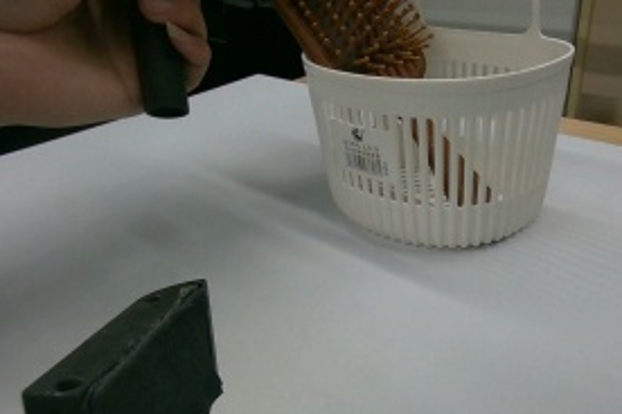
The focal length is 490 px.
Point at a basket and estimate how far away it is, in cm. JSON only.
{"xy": [436, 140], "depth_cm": 25.0}
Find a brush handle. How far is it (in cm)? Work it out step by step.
Location: (161, 70)
Edge pixels: (138, 61), (178, 55)
Apparent size = √((178 − 138)² + (61 − 55)²) = 40 px
Real size ≈ 2.1 cm
Depth = focal length × real size ÷ apparent size = 490 × 2.1 ÷ 40 = 25.7 cm
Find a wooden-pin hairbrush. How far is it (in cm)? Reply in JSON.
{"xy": [359, 37], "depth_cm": 29.5}
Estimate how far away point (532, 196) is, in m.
0.291
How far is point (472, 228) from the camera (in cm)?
28.3
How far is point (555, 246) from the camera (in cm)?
29.0
